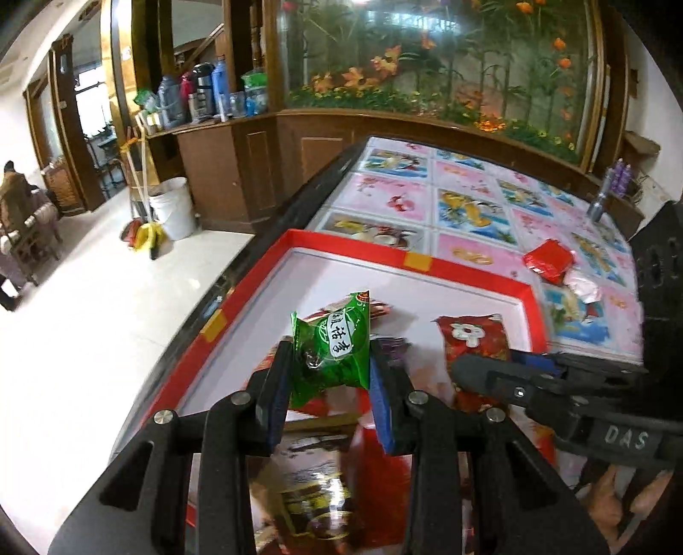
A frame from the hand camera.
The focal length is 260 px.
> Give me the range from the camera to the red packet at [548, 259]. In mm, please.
Depth: 252 millimeters.
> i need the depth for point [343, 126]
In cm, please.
The depth is 115.2 centimeters.
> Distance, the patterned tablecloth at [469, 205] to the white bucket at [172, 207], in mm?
Around 1685 millimeters, point to point.
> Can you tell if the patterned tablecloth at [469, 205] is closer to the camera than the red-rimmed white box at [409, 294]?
no
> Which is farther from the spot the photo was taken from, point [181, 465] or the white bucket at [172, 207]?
The white bucket at [172, 207] is the more distant one.
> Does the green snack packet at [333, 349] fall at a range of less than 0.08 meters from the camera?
no
